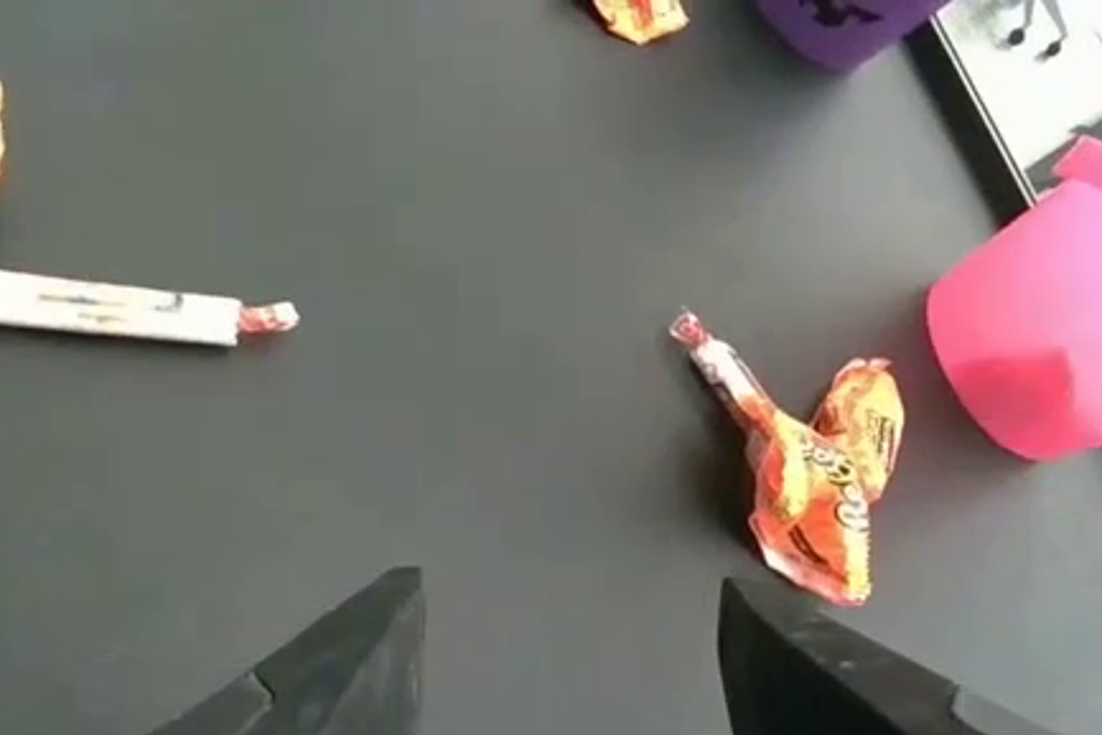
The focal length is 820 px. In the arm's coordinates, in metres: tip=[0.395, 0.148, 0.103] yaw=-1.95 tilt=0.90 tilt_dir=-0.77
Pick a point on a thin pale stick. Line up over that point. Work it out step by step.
Thin pale stick: pixel (716, 362)
Where the gripper would land: (347, 715)
Error right in the image: about 0.130 m
Error up in the image: about 0.137 m
Image right, in the arm's axes = (cos(yaw), sin(yaw)) = (cos(-1.95), sin(-1.95)) = (-0.370, -0.929)
Image up, in the arm's axes = (-sin(yaw), cos(yaw)) = (0.929, -0.370)
Move = error right * image right + error up * image up = 0.130 * (-0.370, -0.929) + 0.137 * (0.929, -0.370) = (0.079, -0.171) m
Target = tip + move = (0.395, 0.148) + (0.079, -0.171) = (0.474, -0.023) m
Length of the move = sqrt(0.079^2 + (-0.171)^2) = 0.188 m
Lined up to begin with (within 0.02 m)? 0.188 >= 0.02, so no
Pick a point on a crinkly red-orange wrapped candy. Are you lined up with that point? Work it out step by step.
Crinkly red-orange wrapped candy: pixel (823, 476)
Where the gripper would land: (347, 715)
Error right in the image: about 0.154 m
Error up in the image: about 0.087 m
Image right, in the arm's axes = (cos(yaw), sin(yaw)) = (cos(-1.95), sin(-1.95)) = (-0.370, -0.929)
Image up, in the arm's axes = (-sin(yaw), cos(yaw)) = (0.929, -0.370)
Move = error right * image right + error up * image up = 0.154 * (-0.370, -0.929) + 0.087 * (0.929, -0.370) = (0.024, -0.175) m
Target = tip + move = (0.395, 0.148) + (0.024, -0.175) = (0.419, -0.027) m
Length of the move = sqrt(0.024^2 + (-0.175)^2) = 0.177 m
Lined up (within 0.02 m)? 0.177 >= 0.02, so no
